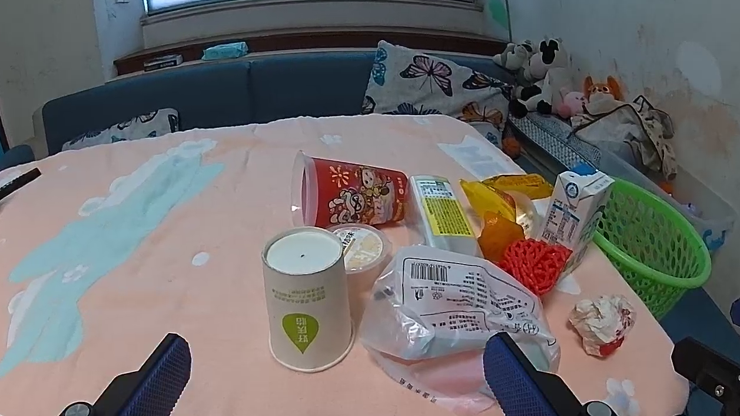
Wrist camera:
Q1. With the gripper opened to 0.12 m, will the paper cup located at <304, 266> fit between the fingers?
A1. Yes.

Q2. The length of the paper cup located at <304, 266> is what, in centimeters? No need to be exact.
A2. Roughly 10 cm.

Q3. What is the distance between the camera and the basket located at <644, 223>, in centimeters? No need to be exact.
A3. I'd estimate 46 cm.

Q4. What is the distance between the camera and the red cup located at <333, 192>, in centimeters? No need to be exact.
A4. 34 cm from the camera.

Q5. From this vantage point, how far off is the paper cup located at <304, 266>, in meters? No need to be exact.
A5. About 0.22 m from the camera.

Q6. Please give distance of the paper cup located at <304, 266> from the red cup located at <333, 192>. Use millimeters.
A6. They're about 134 mm apart.

